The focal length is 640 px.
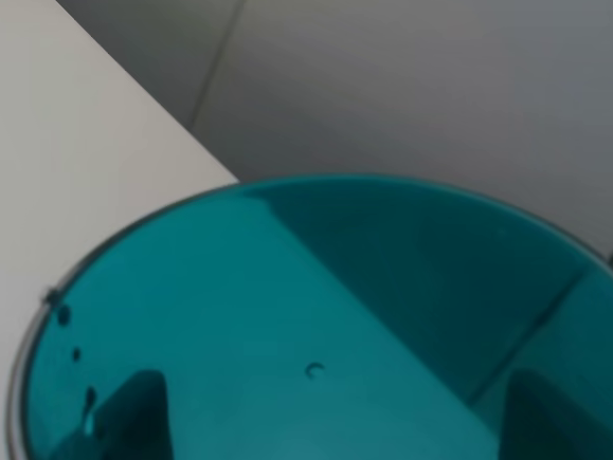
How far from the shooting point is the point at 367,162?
1.841 feet

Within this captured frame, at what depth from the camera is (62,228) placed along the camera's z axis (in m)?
0.372

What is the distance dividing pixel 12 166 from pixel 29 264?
0.261ft

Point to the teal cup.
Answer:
(322, 339)

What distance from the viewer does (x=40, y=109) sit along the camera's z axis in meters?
0.439

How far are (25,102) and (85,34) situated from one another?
0.386 ft

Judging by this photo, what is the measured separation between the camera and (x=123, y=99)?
486 mm

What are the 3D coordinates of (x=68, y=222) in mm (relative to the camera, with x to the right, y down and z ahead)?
(-138, -4, 377)

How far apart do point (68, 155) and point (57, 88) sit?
7.5cm

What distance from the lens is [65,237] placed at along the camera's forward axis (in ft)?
1.207

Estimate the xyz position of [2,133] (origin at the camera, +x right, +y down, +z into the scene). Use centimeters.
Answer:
(-18.9, -6.0, 40.8)

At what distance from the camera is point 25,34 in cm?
49.4

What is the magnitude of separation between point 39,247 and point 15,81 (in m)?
0.157

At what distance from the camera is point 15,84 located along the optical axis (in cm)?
44.8

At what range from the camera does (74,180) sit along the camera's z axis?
1.325ft
